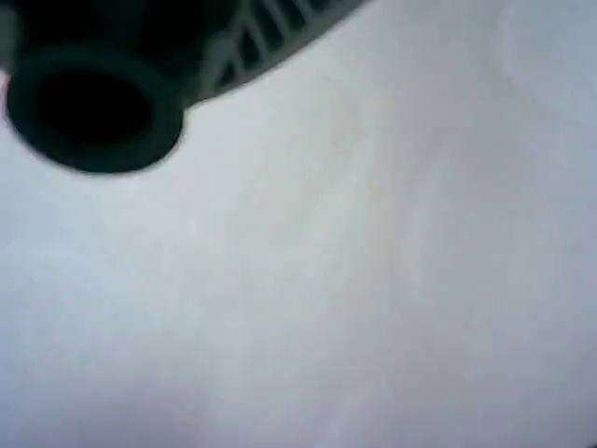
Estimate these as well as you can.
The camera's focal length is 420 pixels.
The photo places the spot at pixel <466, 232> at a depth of 0.202m.
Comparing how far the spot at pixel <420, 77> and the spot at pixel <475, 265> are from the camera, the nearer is the spot at pixel <420, 77>.
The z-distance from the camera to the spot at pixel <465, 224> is 0.200m.
